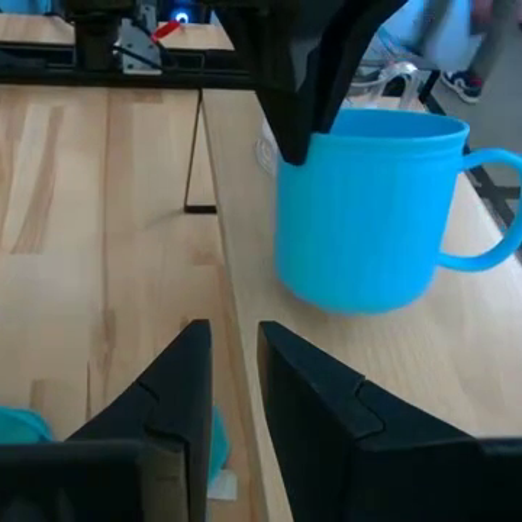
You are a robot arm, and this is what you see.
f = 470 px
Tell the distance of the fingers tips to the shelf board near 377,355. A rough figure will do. 17 centimetres
